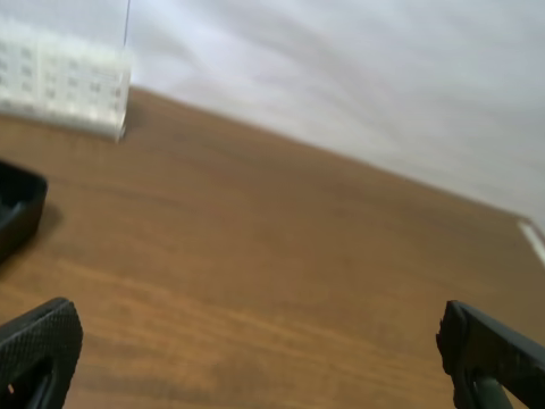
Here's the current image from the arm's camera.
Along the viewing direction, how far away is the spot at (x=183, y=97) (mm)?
Roughly 601 mm
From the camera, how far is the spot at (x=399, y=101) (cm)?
Roughly 59.3 cm
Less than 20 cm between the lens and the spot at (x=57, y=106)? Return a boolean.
False
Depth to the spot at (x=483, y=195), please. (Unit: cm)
Roughly 69.1 cm
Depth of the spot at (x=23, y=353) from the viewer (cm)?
Roughly 7.4 cm
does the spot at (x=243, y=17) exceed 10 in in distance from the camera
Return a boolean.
True
